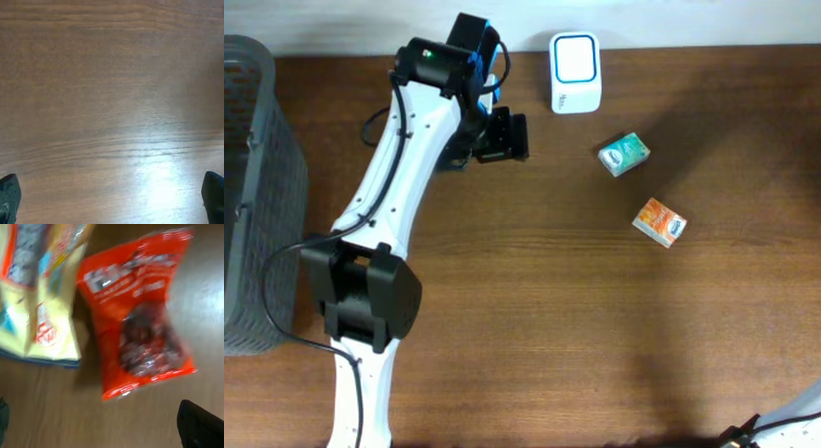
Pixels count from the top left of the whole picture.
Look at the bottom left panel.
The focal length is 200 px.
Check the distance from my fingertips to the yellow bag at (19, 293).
approx. 12.5cm
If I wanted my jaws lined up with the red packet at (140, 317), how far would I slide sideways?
right 4.3cm
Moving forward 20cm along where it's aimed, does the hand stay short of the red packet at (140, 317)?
no
